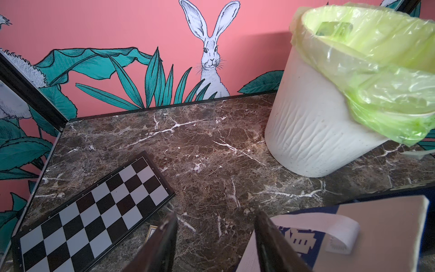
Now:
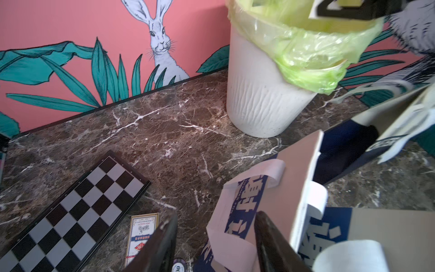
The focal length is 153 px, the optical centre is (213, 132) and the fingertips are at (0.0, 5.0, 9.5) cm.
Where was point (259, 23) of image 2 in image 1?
[334, 52]
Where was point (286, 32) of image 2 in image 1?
[371, 65]
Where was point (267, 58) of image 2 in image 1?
[334, 90]
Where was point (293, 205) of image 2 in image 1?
out of view
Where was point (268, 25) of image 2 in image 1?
[346, 55]
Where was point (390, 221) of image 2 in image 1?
out of view
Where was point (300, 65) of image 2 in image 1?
[379, 105]
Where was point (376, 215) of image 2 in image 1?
out of view
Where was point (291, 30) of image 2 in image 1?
[378, 63]
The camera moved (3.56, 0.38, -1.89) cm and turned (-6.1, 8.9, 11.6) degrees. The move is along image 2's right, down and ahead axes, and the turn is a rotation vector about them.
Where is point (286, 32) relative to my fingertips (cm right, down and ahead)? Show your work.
In image 1: (371, 65)
Lens distortion: small
Without the rotation = (371, 65) rotated by (6.1, -8.9, -11.6) degrees = (320, 28)
Parallax in x = 320 − 286 = 34 px
Pixels from centre = 320 − 213 = 107 px
Depth = (focal length × move right − pixels from centre × move ahead) ÷ parallax = (153 × 3.56 − 107 × (-1.89)) ÷ 34 = (544.68 − (-202.23)) ÷ 34 = 746.91 ÷ 34 = 22.0 cm
Right of the camera ≈ 10.5 cm
Down from the camera ≈ -13.4 cm
Offset = (right, down, depth) − fingertips = (10.5, -13.4, 22.0) − (0.0, 5.0, 9.5) = (10.5, -18.4, 12.5) cm
Would the fingertips close on that exact spot? no
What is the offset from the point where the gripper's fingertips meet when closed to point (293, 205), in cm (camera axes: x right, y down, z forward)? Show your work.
In image 1: out of view, so can't triangulate
Estimated depth ≈ 13.2 cm
Right of the camera ≈ 6.9 cm
Down from the camera ≈ 6.0 cm
Offset = (right, down, depth) − fingertips = (6.9, 6.0, 13.2) − (0.0, 5.0, 9.5) = (6.9, 1.0, 3.7) cm
Would the fingertips close on that exact spot? no
